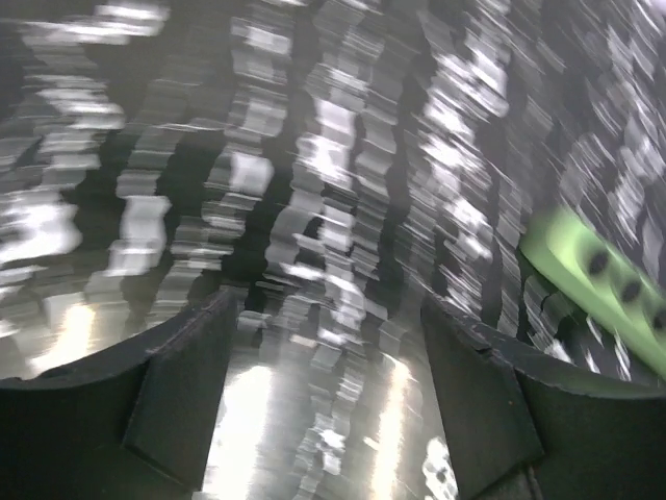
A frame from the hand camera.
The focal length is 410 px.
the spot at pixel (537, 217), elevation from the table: 0.0 centimetres
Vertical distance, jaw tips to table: 13.3 centimetres
